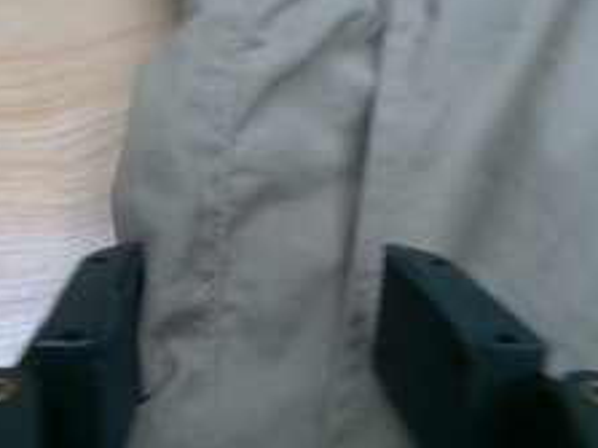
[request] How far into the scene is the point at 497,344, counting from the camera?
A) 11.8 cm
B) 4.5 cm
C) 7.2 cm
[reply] C
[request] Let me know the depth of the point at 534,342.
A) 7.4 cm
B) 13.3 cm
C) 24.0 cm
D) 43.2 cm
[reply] A
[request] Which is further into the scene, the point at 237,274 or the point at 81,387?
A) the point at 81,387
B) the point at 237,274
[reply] B
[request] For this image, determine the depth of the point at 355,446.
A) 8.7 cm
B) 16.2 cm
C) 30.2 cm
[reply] A
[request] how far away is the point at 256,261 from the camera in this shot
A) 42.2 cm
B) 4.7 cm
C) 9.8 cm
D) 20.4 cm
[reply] C
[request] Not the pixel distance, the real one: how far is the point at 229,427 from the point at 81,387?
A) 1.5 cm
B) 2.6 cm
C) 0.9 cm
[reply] B
